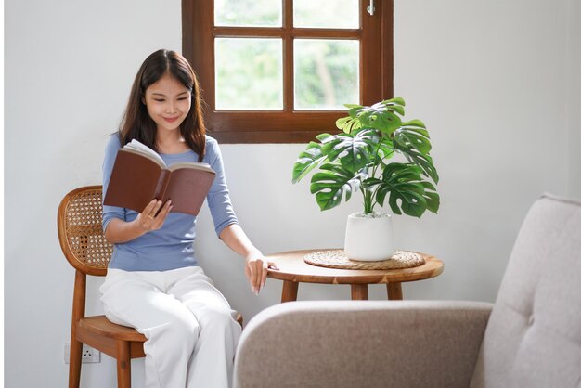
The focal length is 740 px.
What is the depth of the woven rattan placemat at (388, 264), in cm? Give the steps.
Opposite edges: (303, 259), (425, 260)
Real size: about 34.5 cm
Size in pixels = sqrt((425 - 303)^2 + (260 - 259)^2) = 122 px
Distance = focal length * real size / size in pixels = 740 * 34.5 / 122 = 209.3 cm
